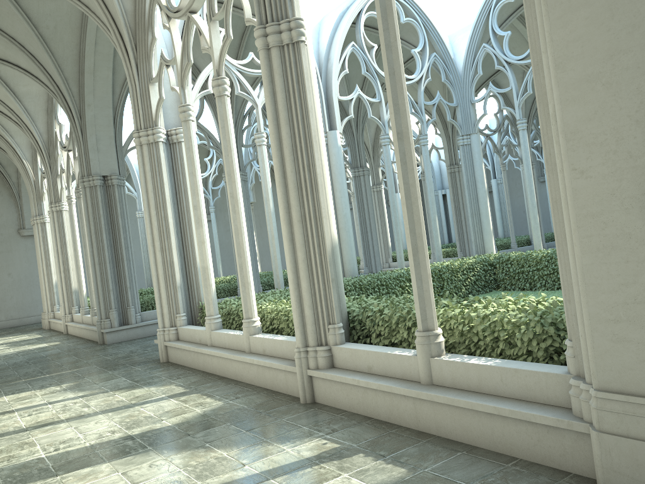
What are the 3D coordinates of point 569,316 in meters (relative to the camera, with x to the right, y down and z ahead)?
(1.60, 0.48, 3.61)

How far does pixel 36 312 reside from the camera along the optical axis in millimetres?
24094

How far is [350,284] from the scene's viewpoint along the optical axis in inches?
425

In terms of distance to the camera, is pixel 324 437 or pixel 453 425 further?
pixel 324 437

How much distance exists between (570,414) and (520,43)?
16032 millimetres

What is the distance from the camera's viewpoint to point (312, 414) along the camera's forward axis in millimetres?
5496

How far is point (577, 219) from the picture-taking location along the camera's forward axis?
3268 millimetres

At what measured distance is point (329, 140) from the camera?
39.1ft

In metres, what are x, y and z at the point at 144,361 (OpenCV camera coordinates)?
(-3.22, 2.16, 10.09)

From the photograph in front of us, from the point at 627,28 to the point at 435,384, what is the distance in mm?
2969

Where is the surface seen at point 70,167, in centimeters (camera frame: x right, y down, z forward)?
(-716, -210, 1586)

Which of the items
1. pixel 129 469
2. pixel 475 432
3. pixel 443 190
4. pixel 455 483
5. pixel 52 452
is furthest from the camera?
pixel 443 190

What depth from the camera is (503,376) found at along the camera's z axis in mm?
4089

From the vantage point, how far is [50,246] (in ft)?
65.7

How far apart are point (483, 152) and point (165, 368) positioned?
1697 cm

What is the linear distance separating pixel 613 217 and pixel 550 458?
1.66 metres

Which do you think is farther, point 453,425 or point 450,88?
point 450,88

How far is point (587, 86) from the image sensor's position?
10.3 feet

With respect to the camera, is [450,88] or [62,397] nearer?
[62,397]

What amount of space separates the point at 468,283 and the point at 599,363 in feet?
31.5

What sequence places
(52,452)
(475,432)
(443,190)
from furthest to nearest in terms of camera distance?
(443,190) > (52,452) > (475,432)

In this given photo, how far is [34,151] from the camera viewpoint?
19843mm

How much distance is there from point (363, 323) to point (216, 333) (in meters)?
2.91
